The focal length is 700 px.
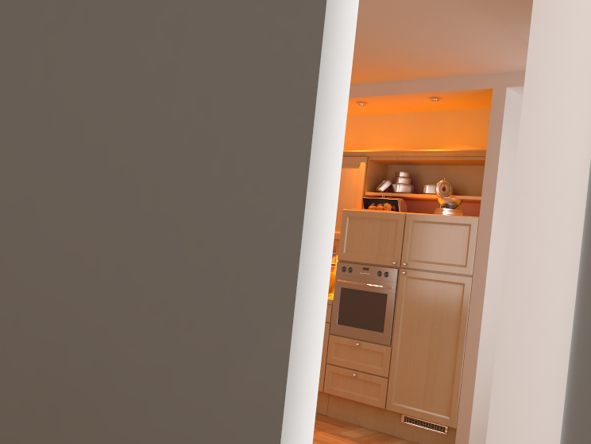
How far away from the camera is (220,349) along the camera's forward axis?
1.45 meters

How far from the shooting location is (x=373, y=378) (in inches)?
211

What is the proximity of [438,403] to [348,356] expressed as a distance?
0.85 m

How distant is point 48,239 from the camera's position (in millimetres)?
1909

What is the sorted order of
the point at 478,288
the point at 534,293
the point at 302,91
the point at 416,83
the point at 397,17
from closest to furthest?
the point at 302,91 < the point at 534,293 < the point at 397,17 < the point at 478,288 < the point at 416,83

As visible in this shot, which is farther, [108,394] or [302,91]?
[108,394]

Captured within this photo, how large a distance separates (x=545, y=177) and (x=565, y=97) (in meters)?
0.27

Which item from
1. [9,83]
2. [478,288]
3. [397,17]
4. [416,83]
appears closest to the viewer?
[9,83]

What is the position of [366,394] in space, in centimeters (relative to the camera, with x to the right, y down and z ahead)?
(55, 133, 540)

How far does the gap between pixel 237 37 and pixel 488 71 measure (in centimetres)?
377

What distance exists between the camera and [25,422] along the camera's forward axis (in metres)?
1.91

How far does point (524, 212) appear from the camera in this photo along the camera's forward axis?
2.40 m

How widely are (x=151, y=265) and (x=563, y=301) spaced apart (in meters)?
1.39

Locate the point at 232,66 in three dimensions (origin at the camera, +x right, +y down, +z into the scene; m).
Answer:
(-0.13, -0.33, 1.50)

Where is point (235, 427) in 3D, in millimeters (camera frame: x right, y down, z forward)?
(-121, 413, 1401)

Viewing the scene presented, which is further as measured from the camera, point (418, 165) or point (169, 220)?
point (418, 165)

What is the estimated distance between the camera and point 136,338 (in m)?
1.63

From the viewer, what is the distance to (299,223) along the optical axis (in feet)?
4.40

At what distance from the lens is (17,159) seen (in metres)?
2.05

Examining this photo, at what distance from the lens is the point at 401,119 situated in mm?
6135

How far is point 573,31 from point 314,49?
1.36 m

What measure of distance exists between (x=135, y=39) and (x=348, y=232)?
404cm
